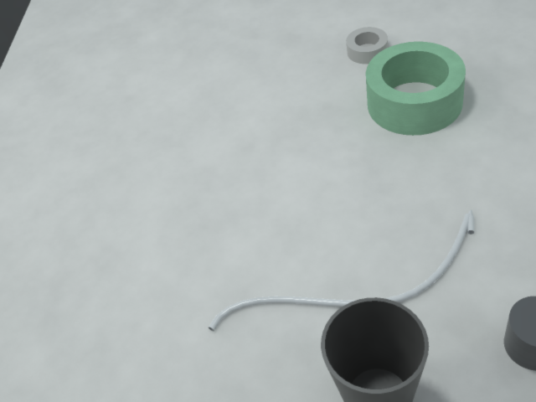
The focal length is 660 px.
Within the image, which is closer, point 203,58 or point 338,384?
point 338,384

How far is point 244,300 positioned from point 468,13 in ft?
1.71

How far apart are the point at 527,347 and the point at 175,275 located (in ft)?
1.12

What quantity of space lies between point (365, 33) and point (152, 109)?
11.77 inches

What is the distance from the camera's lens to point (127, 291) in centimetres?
68.0

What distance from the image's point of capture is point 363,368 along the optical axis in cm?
57.3

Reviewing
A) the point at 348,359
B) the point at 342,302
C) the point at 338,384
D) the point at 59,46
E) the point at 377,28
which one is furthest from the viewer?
the point at 59,46

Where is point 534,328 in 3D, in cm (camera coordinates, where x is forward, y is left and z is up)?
(54.0, -21.8, -10.4)

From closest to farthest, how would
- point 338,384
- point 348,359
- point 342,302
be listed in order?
point 338,384 → point 348,359 → point 342,302

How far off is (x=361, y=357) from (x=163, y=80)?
19.83 inches

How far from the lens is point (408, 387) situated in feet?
1.56

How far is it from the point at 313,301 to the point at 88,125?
41.5cm

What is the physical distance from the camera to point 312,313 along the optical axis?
2.062 feet

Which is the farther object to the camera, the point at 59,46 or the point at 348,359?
the point at 59,46

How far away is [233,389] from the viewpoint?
1.938 ft

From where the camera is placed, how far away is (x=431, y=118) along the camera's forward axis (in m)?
0.74

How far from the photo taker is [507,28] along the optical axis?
0.86 meters

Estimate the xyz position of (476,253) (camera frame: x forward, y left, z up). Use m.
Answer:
(0.643, -0.203, -0.051)

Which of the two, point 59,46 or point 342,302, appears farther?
point 59,46

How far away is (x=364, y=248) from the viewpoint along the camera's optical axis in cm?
66.8

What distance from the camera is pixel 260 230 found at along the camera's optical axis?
0.70 m

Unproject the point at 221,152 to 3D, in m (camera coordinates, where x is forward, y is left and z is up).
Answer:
(0.794, 0.056, 0.059)

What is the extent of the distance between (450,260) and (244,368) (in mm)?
222
